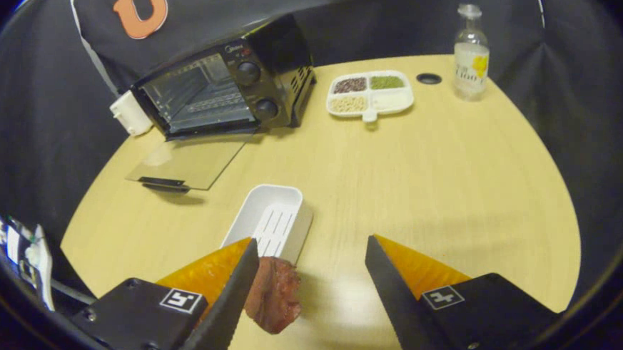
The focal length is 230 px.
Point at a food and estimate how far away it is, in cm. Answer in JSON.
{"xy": [349, 103], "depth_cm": 39.6}
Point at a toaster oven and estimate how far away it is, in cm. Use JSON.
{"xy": [266, 59], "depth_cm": 31.2}
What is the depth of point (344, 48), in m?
0.622
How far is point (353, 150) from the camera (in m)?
0.325
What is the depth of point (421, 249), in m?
0.182
